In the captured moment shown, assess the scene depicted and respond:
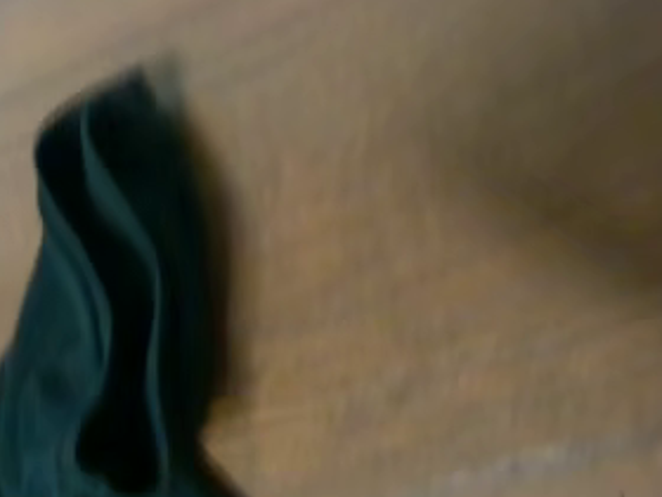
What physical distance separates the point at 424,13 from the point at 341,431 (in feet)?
0.369

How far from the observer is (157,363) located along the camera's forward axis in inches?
8.47

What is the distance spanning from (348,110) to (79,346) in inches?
4.33

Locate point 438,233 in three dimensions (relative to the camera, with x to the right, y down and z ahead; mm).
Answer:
(27, -4, 195)

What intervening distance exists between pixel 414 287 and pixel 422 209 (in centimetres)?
2.0

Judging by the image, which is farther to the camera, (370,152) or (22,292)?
(22,292)

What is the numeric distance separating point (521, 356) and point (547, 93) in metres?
0.063

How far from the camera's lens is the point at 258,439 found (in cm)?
21.0

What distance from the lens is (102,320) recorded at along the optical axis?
0.225m

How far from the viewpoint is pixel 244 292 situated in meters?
0.221

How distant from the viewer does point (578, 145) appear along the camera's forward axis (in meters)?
0.182

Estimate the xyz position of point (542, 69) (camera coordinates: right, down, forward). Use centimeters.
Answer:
(5.1, -4.3, 18.9)

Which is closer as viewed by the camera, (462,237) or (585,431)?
(585,431)

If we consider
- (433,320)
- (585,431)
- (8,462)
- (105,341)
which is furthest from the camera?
(8,462)

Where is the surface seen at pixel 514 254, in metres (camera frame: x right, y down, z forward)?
(0.043, 0.002, 0.185)

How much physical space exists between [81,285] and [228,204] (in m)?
0.052

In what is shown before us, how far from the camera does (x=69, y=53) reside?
27.7 centimetres

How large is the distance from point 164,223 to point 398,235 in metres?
0.072

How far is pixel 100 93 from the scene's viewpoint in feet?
0.857

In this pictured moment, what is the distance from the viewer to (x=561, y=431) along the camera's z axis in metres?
0.172

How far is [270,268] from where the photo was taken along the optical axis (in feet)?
0.713

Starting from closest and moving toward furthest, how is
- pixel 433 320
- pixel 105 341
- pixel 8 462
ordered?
pixel 433 320 < pixel 105 341 < pixel 8 462

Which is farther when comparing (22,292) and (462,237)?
(22,292)
